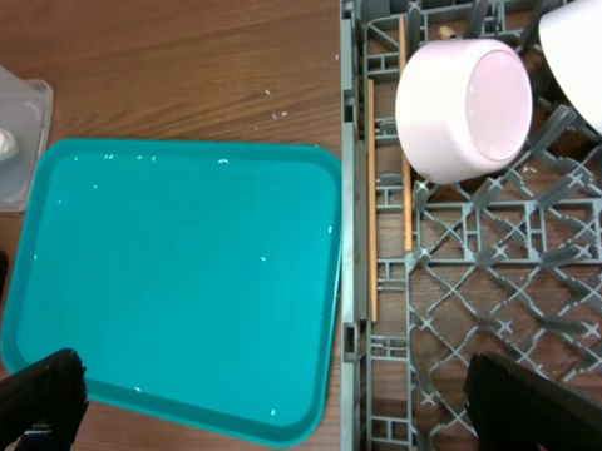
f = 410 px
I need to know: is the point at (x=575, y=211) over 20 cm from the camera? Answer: Yes.
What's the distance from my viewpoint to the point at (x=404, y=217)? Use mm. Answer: That's 383 mm.
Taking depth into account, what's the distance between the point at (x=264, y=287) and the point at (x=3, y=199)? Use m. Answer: It's about 0.362 m.
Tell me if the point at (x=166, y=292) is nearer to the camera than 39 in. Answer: Yes.
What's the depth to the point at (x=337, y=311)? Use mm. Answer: It's about 410 mm away.
